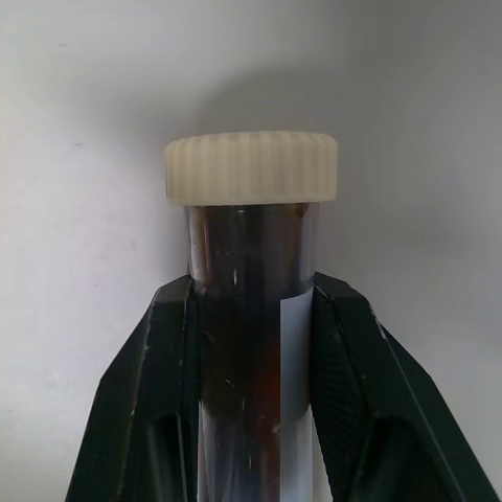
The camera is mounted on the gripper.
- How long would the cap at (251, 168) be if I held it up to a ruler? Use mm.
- 34 mm.
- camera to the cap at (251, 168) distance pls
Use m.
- 0.07 m.
